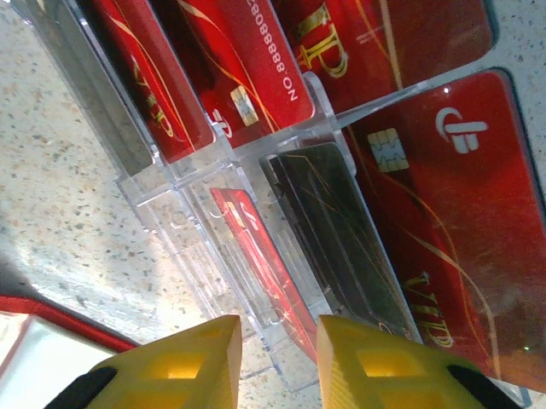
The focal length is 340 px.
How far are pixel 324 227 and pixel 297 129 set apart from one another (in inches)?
1.29

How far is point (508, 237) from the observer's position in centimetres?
7.4

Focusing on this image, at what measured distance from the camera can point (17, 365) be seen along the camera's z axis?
0.181 meters

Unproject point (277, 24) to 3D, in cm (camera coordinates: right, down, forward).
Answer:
(0.1, -4.0, 7.2)

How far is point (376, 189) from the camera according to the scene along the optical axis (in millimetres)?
93

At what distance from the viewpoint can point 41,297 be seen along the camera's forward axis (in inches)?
6.91

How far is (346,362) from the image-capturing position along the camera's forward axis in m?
0.065

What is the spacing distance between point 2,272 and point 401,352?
195 mm

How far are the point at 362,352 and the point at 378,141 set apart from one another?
0.050m

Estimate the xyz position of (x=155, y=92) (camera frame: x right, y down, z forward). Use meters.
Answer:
(-0.040, -0.039, 0.111)

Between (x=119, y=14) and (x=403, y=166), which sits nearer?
(x=403, y=166)

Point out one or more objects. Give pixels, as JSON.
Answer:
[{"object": "clear plastic rack", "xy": [175, 213]}]

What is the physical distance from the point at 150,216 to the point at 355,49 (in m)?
0.132

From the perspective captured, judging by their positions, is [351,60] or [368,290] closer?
[351,60]

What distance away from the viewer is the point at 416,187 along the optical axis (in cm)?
8.4

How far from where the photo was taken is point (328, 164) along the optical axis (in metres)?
0.083

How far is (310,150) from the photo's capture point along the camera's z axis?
8.7 cm
